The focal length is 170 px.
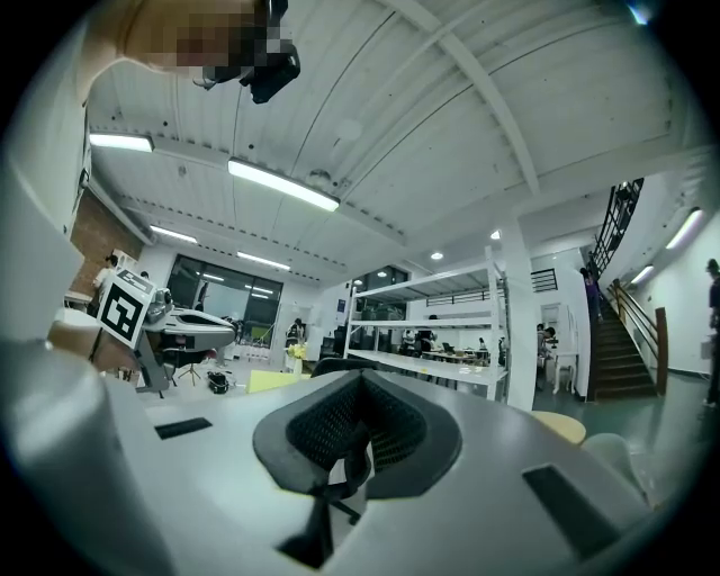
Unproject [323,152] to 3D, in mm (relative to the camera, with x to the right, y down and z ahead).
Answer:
(-376, -1377, 1439)

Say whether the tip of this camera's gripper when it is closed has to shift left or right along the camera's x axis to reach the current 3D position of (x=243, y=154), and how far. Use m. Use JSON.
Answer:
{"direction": "left", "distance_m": 1.303}

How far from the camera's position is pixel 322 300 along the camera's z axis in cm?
585.9

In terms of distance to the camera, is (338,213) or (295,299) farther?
(295,299)

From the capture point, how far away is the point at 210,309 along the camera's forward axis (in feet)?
13.481

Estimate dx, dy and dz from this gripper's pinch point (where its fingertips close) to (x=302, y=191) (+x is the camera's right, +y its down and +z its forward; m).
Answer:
(-0.586, -1.034, 1.439)

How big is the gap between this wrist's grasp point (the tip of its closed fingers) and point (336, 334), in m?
5.532

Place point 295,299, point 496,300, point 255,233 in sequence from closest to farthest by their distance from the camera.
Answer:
point 496,300 → point 255,233 → point 295,299

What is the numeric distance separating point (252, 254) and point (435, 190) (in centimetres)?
370.3

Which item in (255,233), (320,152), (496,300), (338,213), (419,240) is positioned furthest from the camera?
(255,233)

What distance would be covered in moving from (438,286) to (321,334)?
14.341ft

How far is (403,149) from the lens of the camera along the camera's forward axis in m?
1.325

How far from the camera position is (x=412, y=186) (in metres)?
1.754

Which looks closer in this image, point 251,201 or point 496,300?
point 496,300

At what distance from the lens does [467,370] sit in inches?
48.64

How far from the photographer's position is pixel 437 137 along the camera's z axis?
1.143 meters

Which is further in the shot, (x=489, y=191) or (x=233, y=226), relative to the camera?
(x=233, y=226)

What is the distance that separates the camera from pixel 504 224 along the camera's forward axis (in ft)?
4.834

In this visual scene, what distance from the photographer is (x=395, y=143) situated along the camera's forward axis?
1.280 metres

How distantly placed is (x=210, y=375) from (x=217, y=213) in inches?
111.99

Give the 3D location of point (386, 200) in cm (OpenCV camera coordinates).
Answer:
(33.3, -113.5, 205.2)

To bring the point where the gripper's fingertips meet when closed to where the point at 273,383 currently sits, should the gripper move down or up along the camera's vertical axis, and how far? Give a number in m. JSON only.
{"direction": "down", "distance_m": 0.739}

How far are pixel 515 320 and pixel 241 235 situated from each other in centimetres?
453.4

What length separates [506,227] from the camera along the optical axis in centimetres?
144.5

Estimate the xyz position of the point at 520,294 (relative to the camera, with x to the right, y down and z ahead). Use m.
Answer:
(1.452, 0.051, 1.220)

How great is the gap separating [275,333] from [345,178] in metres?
4.620

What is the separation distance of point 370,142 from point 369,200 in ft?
2.659
